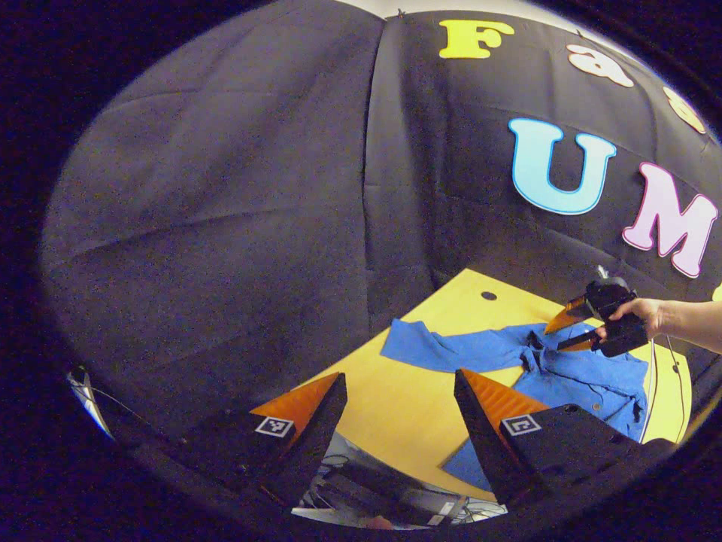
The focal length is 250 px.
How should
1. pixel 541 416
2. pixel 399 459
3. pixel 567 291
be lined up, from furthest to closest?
pixel 567 291 > pixel 399 459 > pixel 541 416

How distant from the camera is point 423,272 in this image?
914 millimetres

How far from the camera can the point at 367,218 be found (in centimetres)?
78.1

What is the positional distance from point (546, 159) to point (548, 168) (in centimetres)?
3.0

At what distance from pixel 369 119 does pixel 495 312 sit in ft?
2.553

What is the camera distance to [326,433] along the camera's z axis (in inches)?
3.84

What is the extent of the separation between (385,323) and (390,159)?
716mm

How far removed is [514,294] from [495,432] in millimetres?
719

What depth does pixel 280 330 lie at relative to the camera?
0.728 m

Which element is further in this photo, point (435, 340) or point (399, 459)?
point (435, 340)

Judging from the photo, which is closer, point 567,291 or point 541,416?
point 541,416

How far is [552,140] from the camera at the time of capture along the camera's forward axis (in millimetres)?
395

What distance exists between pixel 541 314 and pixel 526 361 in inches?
10.35

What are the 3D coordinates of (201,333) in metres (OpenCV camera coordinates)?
(-0.468, 0.192, 0.563)

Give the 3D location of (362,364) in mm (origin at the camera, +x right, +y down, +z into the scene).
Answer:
(-1, 211, 446)

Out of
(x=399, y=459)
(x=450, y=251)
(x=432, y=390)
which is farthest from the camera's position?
(x=450, y=251)

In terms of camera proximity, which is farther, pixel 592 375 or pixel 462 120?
pixel 462 120

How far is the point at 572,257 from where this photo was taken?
1.619 ft

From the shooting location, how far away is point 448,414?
0.326 metres

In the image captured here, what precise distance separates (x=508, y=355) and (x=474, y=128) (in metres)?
0.711

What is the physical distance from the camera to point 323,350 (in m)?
0.860

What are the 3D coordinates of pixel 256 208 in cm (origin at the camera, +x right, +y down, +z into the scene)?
(-28.0, -18.3, 57.2)

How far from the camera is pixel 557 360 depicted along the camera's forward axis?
0.348m
